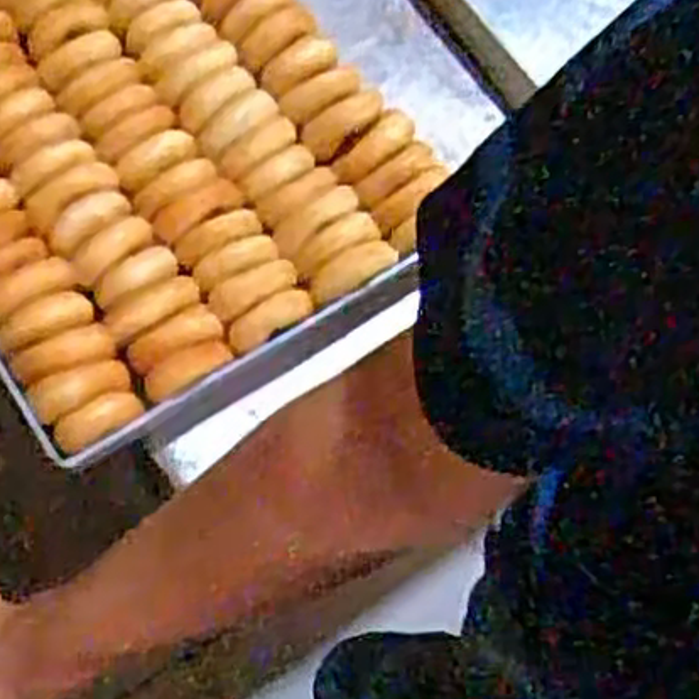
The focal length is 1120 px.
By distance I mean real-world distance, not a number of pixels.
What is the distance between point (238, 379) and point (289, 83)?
9.47 inches

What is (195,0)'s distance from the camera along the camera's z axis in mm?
889

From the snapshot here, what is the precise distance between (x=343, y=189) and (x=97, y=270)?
194 mm

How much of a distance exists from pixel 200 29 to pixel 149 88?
0.07 metres

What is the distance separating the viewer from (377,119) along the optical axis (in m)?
0.87

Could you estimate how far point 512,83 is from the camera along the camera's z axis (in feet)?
3.07

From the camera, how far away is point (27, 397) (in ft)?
2.55

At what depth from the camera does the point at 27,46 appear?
2.833ft

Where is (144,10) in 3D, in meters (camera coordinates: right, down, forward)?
(-0.163, -0.270, 0.878)

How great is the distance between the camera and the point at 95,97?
33.69 inches

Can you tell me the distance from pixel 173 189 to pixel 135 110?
0.07 meters

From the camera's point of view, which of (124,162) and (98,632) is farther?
(124,162)

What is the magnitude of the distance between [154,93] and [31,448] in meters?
0.29

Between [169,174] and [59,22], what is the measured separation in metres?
0.16

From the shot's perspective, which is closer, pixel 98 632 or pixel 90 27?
pixel 98 632

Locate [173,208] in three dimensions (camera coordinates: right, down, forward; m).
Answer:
(-0.132, -0.106, 0.831)

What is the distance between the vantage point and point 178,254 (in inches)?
32.34

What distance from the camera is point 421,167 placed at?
847 millimetres

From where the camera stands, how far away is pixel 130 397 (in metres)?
0.78

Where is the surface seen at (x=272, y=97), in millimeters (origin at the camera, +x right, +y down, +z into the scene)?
(-60, -197, 868)
